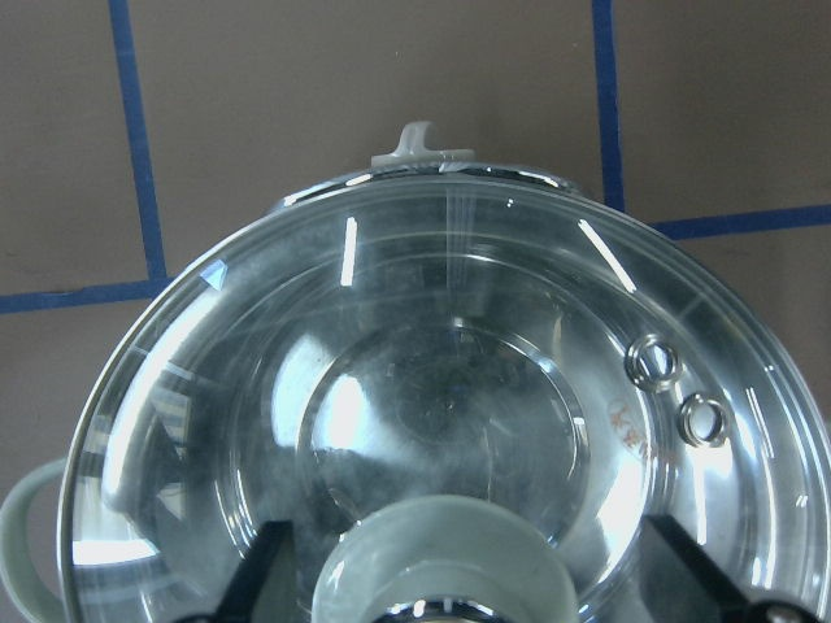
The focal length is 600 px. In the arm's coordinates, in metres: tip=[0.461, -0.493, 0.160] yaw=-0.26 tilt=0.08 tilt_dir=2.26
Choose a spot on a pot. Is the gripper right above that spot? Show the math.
Pot: at (443, 338)
Spot straight below the gripper: (464, 532)
Gap right in the picture ≈ -0.008 m
Gap up in the picture ≈ 0.041 m
Picture right, in the arm's axes = (cos(yaw), sin(yaw)) = (cos(-0.26), sin(-0.26)) = (0.966, -0.257)
Picture up, in the arm's axes = (-sin(yaw), cos(yaw)) = (0.257, 0.966)
Move = gap right × picture right + gap up × picture up = -0.008 × (0.966, -0.257) + 0.041 × (0.257, 0.966) = (0.003, 0.042) m
Goal = tip + move = (0.461, -0.493) + (0.003, 0.042) = (0.464, -0.451) m
Length of the move = √(0.003² + 0.042²) = 0.042 m
Lined up (within 0.02 m)? 0.042 ≥ 0.02, so no
